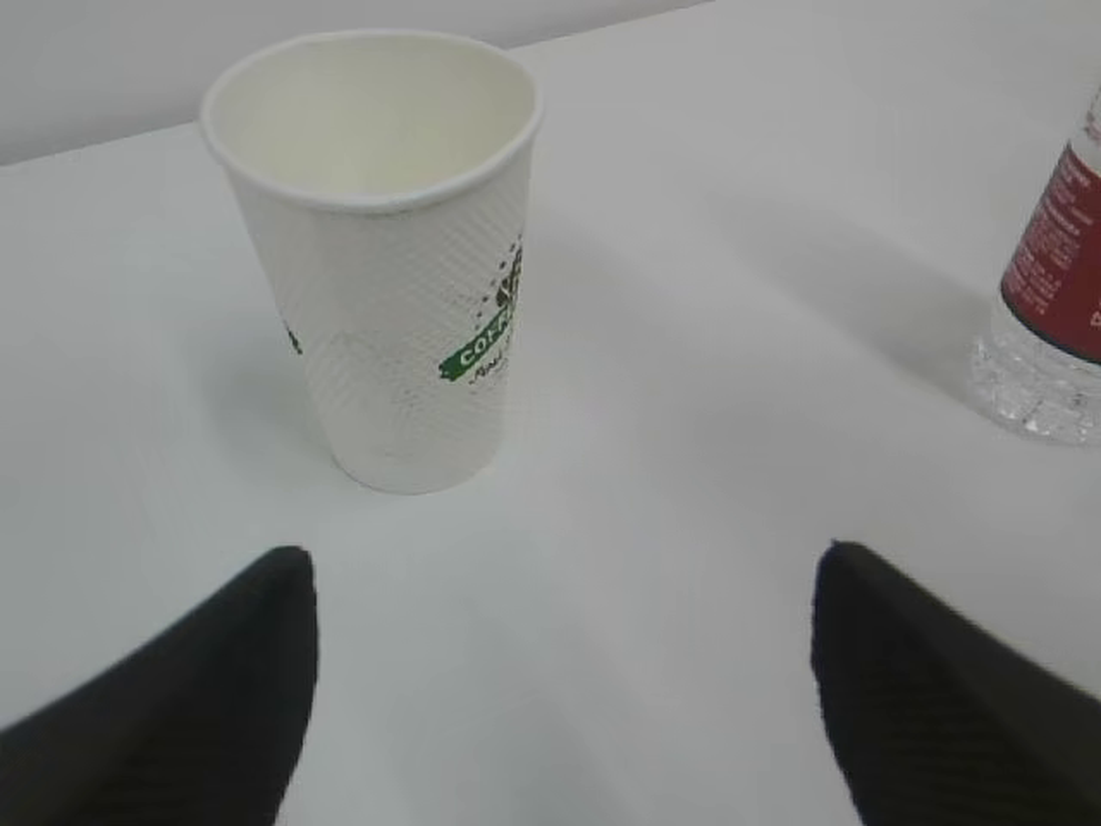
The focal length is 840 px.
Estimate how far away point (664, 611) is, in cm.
23.5
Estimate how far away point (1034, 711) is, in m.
0.077
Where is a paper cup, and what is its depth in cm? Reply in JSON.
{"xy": [372, 150], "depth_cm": 25.5}
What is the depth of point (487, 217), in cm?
19.5
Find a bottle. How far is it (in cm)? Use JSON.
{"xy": [1038, 353], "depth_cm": 26.6}
